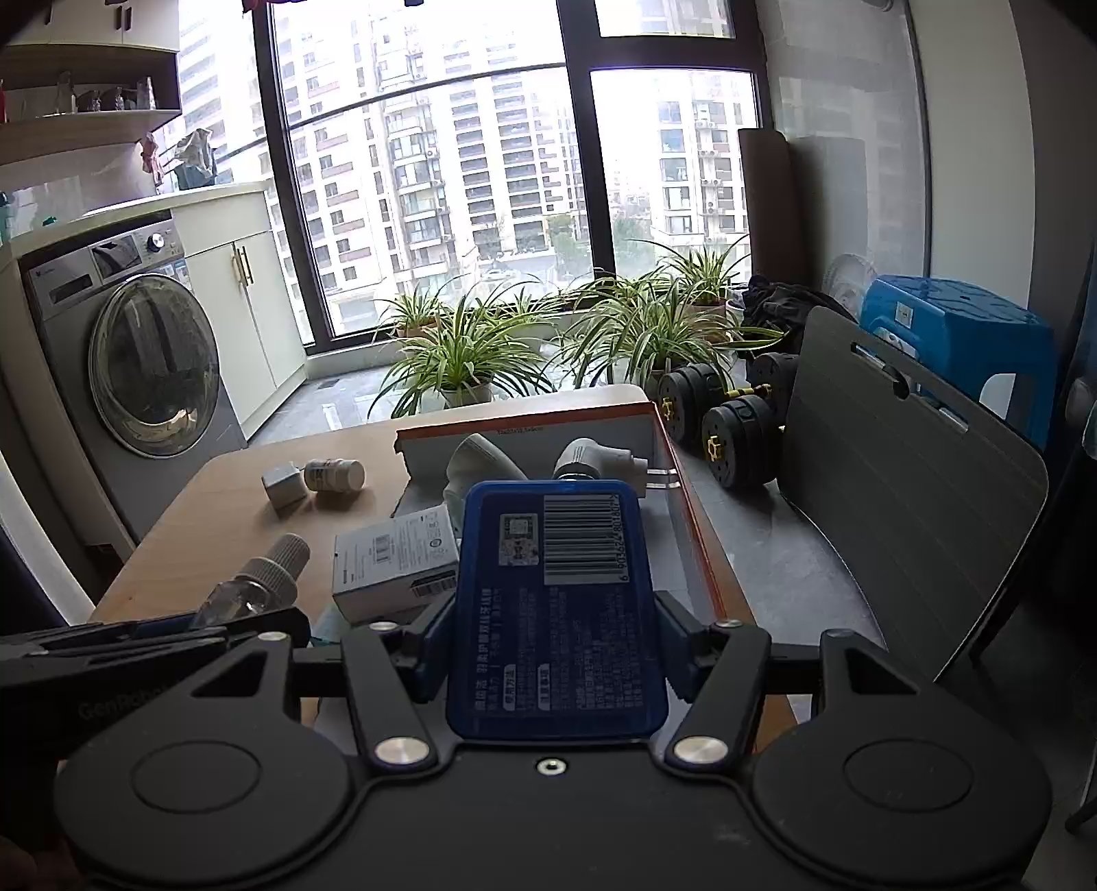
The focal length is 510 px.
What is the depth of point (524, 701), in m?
0.11
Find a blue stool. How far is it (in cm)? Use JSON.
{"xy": [965, 332], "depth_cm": 49.2}
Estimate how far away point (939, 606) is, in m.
0.51
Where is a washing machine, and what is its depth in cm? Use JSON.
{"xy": [123, 329], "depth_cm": 88.1}
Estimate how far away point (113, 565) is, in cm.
97.1
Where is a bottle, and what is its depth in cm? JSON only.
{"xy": [336, 474], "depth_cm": 44.5}
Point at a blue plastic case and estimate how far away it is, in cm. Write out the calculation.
Location: (554, 626)
Endpoints: (455, 611), (654, 611)
Apparent size = 654 - 455 = 199 px
Real size: about 5.0 cm
Distance from the camera = focal length * real size / apparent size = 510 * 5.0 / 199 = 12.8 cm
